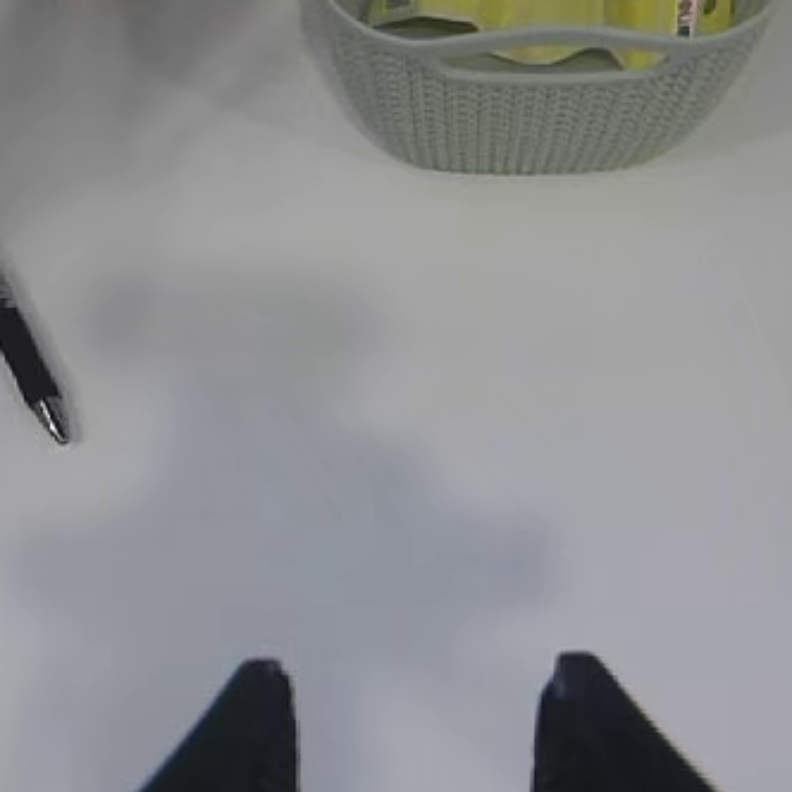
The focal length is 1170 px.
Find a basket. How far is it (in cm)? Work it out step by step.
Location: (456, 110)
Endpoints: (332, 46), (755, 46)
Size in pixels = 755 - 332 = 423 px
Physical size ≈ 13.0 cm
Distance = focal length · physical size / size in pixels = 1170 · 13.0 / 423 = 36.0 cm
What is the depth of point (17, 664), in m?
0.381
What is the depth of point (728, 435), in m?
0.400
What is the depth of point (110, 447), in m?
0.405
